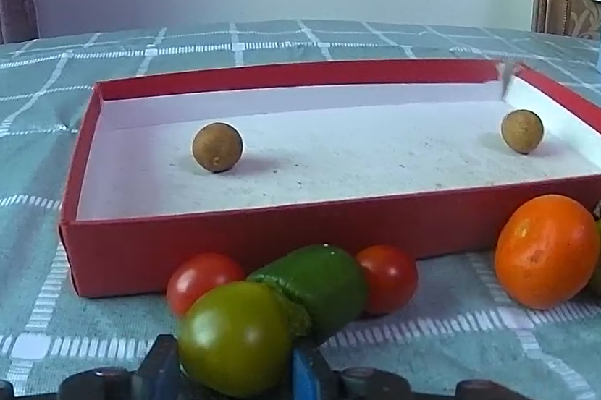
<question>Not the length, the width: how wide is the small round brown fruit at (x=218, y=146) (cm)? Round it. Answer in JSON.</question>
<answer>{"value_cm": 3}</answer>
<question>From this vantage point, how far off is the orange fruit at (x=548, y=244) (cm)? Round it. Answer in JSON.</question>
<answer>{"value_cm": 17}</answer>
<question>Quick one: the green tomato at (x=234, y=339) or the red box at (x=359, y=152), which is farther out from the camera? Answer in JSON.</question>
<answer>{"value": "red box"}</answer>
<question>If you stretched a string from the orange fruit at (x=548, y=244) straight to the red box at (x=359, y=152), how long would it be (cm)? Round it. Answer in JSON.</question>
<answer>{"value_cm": 15}</answer>
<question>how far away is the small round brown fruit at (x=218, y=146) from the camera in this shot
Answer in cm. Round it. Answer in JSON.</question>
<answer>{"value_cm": 28}</answer>
